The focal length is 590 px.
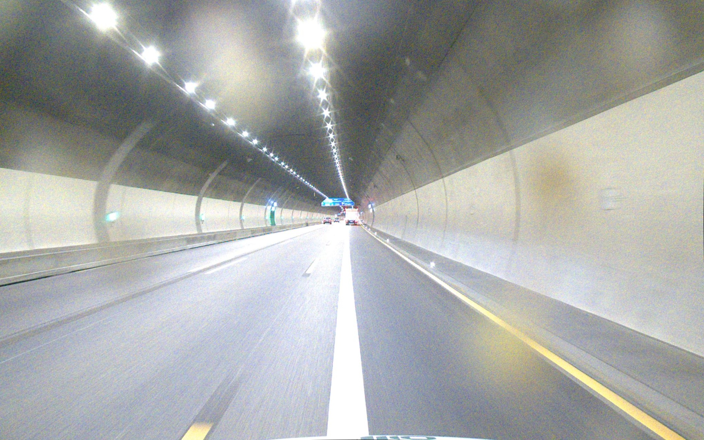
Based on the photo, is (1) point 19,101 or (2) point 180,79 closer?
(1) point 19,101

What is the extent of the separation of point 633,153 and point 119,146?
1046 inches

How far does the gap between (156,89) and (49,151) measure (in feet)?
18.0

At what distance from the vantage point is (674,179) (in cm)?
746

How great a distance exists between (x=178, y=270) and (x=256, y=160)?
42071 mm

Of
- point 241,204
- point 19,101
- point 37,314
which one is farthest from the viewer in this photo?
point 241,204

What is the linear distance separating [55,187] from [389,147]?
17.1 m

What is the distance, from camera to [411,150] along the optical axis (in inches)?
1107

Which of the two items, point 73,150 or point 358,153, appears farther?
point 358,153

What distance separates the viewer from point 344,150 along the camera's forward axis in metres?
53.7

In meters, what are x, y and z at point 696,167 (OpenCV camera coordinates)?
(4.01, -0.55, 7.01)

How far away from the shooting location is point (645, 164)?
8.20 m

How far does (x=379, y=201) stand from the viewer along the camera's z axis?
234 feet

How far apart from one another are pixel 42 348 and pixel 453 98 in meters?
12.5

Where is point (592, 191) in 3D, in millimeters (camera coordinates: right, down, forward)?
(3949, -390, 9964)

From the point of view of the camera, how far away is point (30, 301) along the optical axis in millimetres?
10603

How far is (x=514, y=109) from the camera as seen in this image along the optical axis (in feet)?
41.9

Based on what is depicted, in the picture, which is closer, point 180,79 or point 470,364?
point 470,364

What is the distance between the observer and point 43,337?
7.43 metres

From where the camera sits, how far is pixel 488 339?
25.0ft

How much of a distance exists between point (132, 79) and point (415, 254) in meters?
13.5

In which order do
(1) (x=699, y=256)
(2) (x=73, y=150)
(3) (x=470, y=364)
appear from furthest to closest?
(2) (x=73, y=150) → (1) (x=699, y=256) → (3) (x=470, y=364)

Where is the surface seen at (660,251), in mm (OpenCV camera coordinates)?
(3958, 439, 7735)
